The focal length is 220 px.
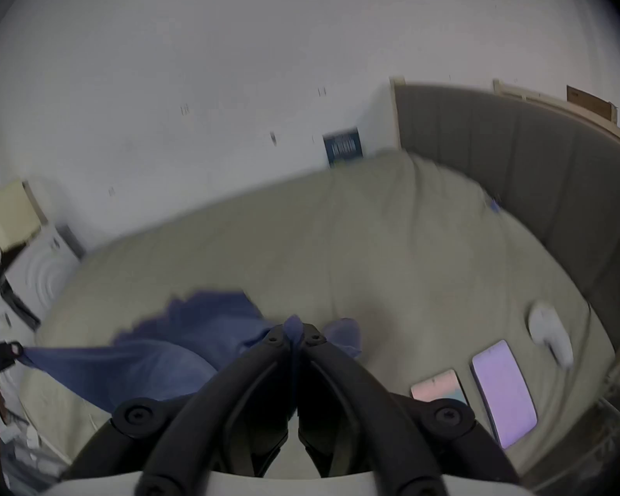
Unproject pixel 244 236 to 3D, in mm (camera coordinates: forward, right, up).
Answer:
(635, -194, 34)

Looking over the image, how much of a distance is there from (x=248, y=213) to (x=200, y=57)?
734mm

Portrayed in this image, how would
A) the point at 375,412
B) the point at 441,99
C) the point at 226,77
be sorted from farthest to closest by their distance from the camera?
the point at 226,77, the point at 441,99, the point at 375,412

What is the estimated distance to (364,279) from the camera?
418 millimetres

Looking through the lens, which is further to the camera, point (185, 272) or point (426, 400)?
point (185, 272)

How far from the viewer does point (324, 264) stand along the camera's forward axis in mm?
472

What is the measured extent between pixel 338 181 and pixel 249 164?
48.1 centimetres

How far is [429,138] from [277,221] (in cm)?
61.0

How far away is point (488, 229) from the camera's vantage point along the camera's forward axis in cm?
39.4

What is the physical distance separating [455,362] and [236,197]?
922 millimetres

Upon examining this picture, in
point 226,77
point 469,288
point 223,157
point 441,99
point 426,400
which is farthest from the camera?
point 223,157

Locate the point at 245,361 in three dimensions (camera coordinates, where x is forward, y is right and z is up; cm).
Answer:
(7.5, -2.4, -4.4)

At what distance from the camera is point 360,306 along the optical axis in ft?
1.239

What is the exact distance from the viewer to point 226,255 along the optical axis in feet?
1.904

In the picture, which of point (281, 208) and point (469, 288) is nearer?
point (469, 288)

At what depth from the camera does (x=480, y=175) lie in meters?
0.471

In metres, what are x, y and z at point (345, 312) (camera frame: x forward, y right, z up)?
(0.377, 0.063, -0.114)

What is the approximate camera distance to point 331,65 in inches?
29.19

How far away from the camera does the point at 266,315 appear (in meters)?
0.407

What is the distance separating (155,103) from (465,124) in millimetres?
1204

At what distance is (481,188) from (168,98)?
1226 mm

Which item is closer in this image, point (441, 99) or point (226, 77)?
point (441, 99)

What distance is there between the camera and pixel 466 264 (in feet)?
1.201
